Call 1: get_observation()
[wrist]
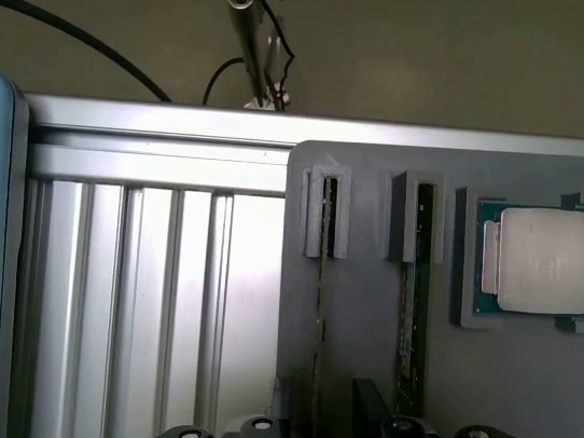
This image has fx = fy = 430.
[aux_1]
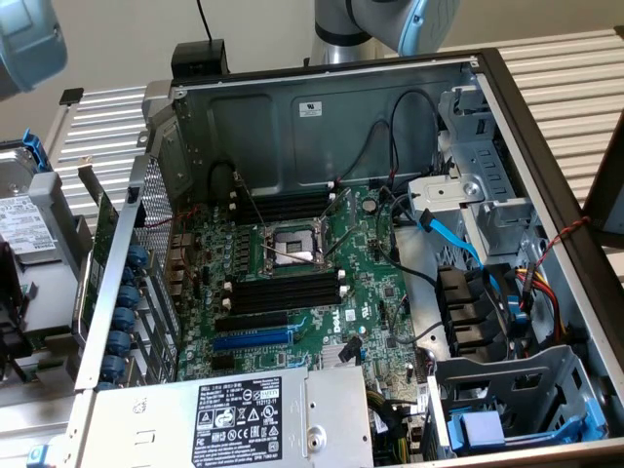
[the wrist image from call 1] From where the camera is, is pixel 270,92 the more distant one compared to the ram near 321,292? yes
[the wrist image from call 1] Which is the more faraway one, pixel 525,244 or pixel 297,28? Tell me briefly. Pixel 297,28 is further.
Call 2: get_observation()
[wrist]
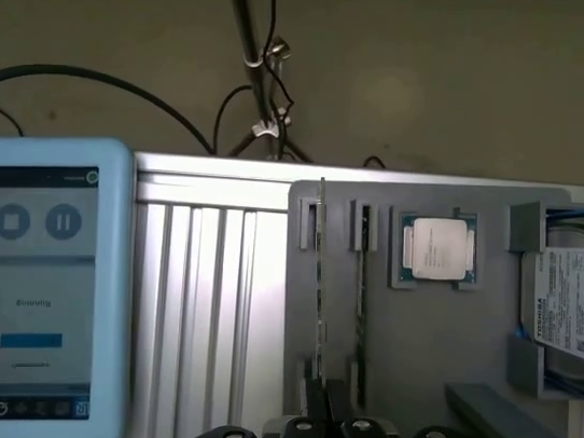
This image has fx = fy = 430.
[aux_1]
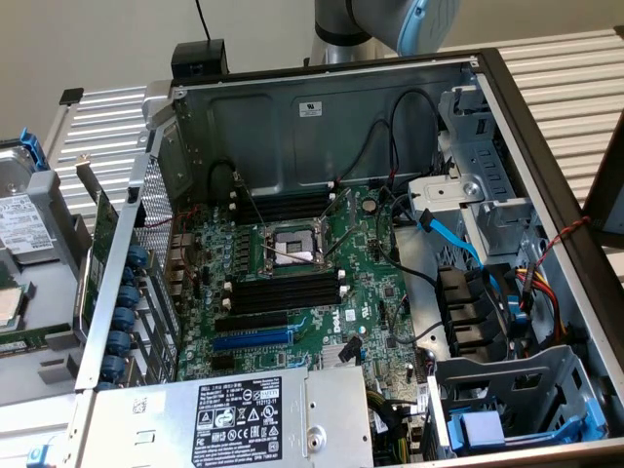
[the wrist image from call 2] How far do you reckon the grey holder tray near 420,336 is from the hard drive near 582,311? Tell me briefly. Around 10.2 cm, point to point.
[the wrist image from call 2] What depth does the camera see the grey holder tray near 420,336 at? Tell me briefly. I'd estimate 30.0 cm.
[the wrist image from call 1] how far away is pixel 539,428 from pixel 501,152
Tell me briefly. 12.0 cm
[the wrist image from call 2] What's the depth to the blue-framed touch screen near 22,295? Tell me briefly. Roughly 27.3 cm from the viewpoint.
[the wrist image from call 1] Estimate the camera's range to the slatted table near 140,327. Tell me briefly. The depth is 18.5 cm.
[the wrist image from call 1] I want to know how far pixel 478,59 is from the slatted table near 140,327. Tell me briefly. It's about 114.8 cm.
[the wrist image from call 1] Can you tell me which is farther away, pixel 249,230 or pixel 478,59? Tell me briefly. The more distant is pixel 478,59.
